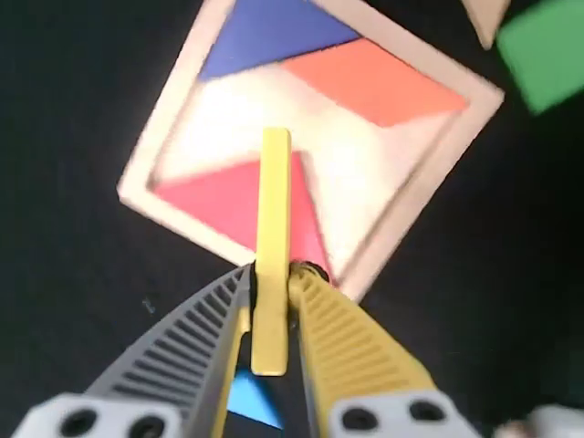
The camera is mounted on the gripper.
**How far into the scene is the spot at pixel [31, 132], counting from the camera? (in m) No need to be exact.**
The camera is 0.19 metres from the spot at pixel [31, 132].

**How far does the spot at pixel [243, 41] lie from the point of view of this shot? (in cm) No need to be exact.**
I'd say 17 centimetres.

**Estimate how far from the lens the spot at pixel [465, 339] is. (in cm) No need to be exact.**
20 centimetres.

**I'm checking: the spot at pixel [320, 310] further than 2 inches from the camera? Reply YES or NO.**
YES.

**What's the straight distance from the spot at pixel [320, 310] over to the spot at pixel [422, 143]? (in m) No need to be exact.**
approx 0.10 metres

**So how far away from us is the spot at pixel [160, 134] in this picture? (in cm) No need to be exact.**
It's roughly 18 centimetres from the lens.

